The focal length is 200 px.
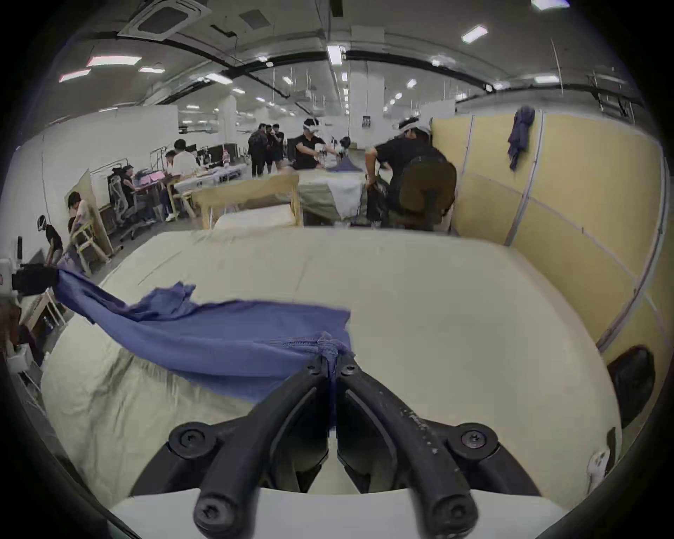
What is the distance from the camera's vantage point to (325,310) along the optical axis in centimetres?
43.9

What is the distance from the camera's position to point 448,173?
0.99 meters

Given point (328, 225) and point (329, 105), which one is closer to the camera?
point (328, 225)

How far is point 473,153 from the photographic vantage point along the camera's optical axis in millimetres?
1444

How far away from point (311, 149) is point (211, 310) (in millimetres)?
2644

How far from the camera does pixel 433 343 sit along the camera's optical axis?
0.36 m

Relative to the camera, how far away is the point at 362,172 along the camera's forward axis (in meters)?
2.15

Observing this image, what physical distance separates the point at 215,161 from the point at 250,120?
192.5 cm

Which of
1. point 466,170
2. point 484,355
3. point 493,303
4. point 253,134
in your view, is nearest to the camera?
point 484,355

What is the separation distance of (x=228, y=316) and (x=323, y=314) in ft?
0.71

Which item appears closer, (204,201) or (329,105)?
(204,201)

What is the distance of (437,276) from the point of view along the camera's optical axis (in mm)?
549

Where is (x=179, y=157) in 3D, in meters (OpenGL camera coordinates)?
(-2.368, 1.689, -2.035)

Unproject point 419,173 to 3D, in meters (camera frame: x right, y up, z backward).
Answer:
(0.472, 0.556, -1.002)

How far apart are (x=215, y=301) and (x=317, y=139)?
274.4 cm

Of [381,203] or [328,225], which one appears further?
[328,225]

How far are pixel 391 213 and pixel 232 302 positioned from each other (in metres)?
1.15

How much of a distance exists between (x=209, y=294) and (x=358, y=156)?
593.4 centimetres

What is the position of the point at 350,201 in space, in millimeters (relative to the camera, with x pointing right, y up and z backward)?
(118, 603, -1682)

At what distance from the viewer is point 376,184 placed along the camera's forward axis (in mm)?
1336

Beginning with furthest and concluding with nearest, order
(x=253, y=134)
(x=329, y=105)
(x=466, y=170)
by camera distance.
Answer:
1. (x=329, y=105)
2. (x=253, y=134)
3. (x=466, y=170)

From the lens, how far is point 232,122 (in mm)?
5029

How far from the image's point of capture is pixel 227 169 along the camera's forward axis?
132.7 centimetres
